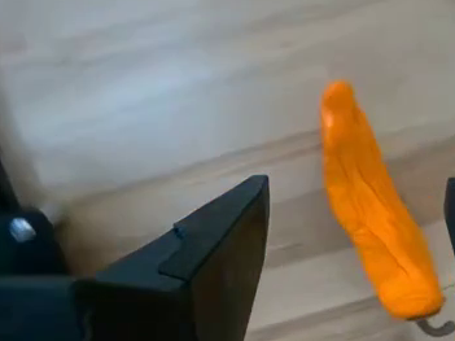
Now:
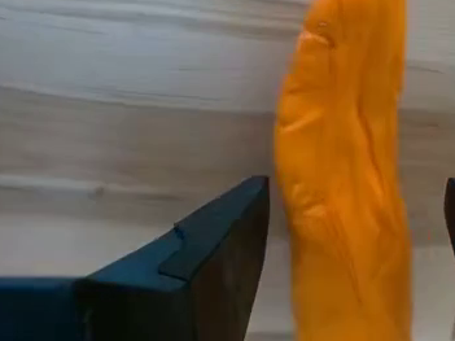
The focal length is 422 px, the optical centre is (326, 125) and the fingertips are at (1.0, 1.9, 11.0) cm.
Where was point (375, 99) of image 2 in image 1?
[369, 172]
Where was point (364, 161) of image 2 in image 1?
[375, 201]
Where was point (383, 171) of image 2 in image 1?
[386, 203]
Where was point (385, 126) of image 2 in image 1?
[377, 183]
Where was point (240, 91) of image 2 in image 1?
[303, 183]
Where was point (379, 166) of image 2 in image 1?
[383, 201]
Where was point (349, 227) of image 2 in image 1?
[380, 234]
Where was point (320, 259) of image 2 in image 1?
[371, 253]
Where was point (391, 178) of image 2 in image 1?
[394, 202]
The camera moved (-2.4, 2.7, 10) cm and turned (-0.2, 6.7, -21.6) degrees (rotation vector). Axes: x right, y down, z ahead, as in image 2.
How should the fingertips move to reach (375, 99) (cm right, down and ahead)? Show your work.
Match in image 1: (369, 172)
Lens distortion: small
Corrected for the turn = (369, 172) rotated by (0.2, -6.7, 21.6) degrees = (301, 174)
Parallax in y = 174 - 99 = 75 px
Pixels from centre = 174 - 125 = 49 px
Depth = (focal length × move down - pixels from centre × move ahead) / parallax = (422 × 2.7 - 49 × 10) / 75 = (1139.4 - 490) / 75 = 649.4 / 75 = 8.7 cm
Right of the camera = (x - centre x) × depth / focal length = (375 - 326) × 8.7 / 422 = 1.0 cm
Down from the camera = (y - centre y) × depth / focal length = (99 - 125) × 8.7 / 422 = -0.5 cm
Offset = (right, down, depth) - fingertips = (1.0, -0.5, 8.7) - (1.0, 1.9, 11.0) = (0.0, -2.4, -2.3) cm
Would the fingertips close on that exact spot? no
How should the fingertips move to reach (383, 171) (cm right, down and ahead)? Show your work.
Match in image 1: (386, 203)
Lens distortion: small
Corrected for the turn = (386, 203) rotated by (0.2, -6.7, 21.6) degrees = (305, 208)
Parallax in x = 305 - 383 = -78 px
Pixels from centre = 305 - 326 = -21 px
Depth = (focal length × move right - pixels from centre × move ahead) / parallax = (422 × (-2.4) - (-21) × 10) / (-78) = (-1012.8 - (-210)) / (-78) = -802.8 / (-78) = 10.3 cm
Right of the camera = (x - centre x) × depth / focal length = (383 - 326) × 10.3 / 422 = 1.4 cm
Down from the camera = (y - centre y) × depth / focal length = (171 - 125) × 10.3 / 422 = 1.1 cm
Offset = (right, down, depth) - fingertips = (1.4, 1.1, 10.3) - (1.0, 1.9, 11.0) = (0.4, -0.8, -0.7) cm
Would the fingertips close on that exact spot? yes
